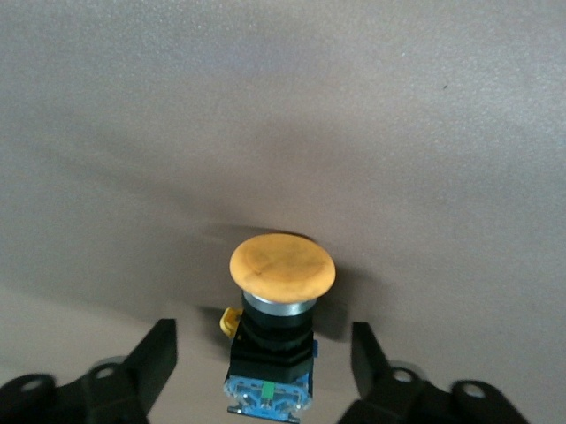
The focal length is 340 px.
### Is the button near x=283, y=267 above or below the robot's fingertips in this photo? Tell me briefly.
The button near x=283, y=267 appears above the robot's fingertips in the photo.

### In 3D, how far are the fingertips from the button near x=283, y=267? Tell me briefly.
61 mm from the fingertips.

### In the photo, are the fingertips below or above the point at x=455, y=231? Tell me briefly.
The fingertips appear below the point at x=455, y=231 in the photo.

